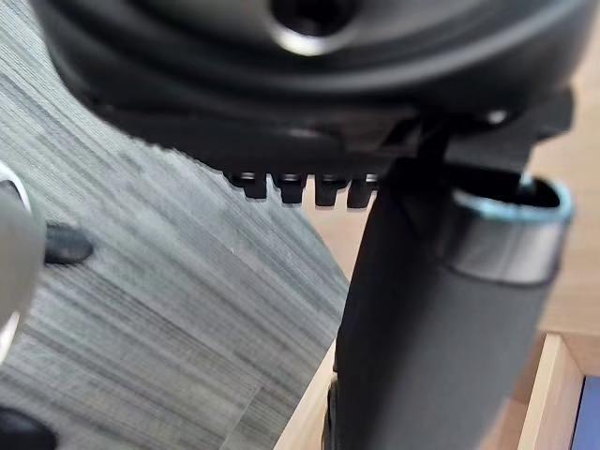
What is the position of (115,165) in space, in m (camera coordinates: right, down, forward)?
(-0.352, -0.133, 0.499)

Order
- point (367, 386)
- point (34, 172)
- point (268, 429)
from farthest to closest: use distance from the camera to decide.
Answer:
point (268, 429) > point (34, 172) > point (367, 386)

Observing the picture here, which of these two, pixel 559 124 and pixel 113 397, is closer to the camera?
pixel 559 124

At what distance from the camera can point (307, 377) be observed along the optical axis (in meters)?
0.717

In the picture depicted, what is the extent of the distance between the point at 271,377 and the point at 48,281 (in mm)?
471

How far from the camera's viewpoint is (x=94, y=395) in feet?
1.555

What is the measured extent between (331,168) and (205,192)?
0.572m

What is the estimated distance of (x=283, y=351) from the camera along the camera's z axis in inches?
26.80

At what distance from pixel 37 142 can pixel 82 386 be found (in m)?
0.410

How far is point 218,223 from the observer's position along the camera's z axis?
1.959 feet

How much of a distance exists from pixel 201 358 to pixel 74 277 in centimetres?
27.1

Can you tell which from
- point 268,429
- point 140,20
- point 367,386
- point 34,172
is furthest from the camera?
point 268,429

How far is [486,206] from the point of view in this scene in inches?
1.62

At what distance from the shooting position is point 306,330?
717 mm

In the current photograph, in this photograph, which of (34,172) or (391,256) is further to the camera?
(34,172)

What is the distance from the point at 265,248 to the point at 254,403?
354 mm

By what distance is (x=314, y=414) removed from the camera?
65.3 centimetres

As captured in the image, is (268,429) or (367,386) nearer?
(367,386)

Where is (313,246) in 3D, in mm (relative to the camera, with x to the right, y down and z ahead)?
(4, 17, 734)

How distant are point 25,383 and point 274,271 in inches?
18.09

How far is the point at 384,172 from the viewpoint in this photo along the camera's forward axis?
6.3 centimetres

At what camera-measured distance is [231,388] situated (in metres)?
0.605

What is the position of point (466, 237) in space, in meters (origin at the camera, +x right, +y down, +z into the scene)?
(0.024, 0.000, 0.043)
